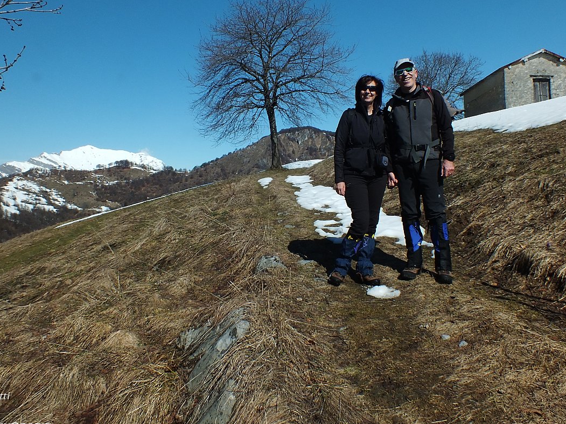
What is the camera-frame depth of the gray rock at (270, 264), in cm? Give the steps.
Opposite edges: (255, 271), (285, 266)
Physical span across the line of sight ~ 37.8 cm
Span in the image = sqrt((285 - 255)**2 + (271 - 266)**2) = 30 px
Focal length ~ 360 px
Depth = focal length * physical span / span in the image = 360 * 37.8 / 30 = 453.6 cm
